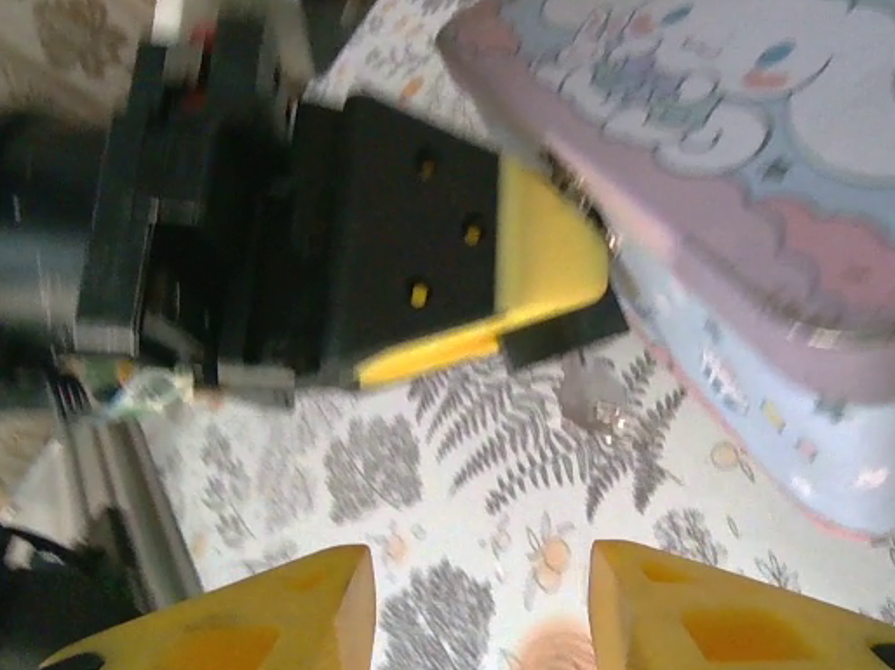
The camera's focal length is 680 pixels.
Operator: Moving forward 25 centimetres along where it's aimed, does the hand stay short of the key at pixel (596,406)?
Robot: No.
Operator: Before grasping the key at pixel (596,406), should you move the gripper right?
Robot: Yes.
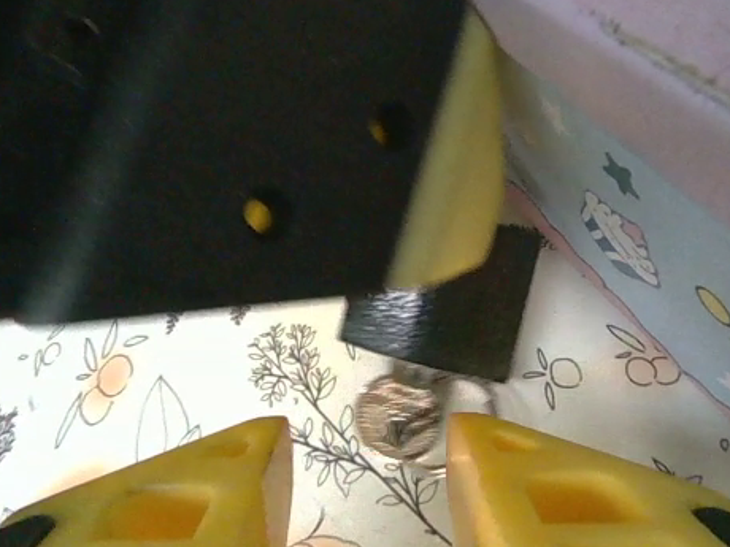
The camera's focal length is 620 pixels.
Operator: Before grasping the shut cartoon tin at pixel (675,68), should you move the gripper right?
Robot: Yes.
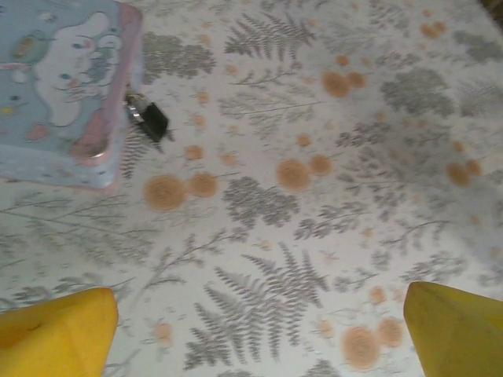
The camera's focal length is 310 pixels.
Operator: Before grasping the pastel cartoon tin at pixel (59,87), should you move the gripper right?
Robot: No.
